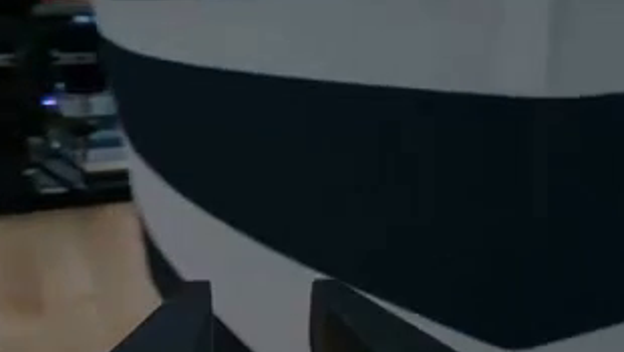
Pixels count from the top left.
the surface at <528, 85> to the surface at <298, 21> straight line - 2.8 in
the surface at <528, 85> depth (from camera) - 5.9 in
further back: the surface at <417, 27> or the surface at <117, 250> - the surface at <117, 250>
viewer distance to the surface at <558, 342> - 6.8 in
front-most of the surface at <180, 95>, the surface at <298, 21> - the surface at <298, 21>
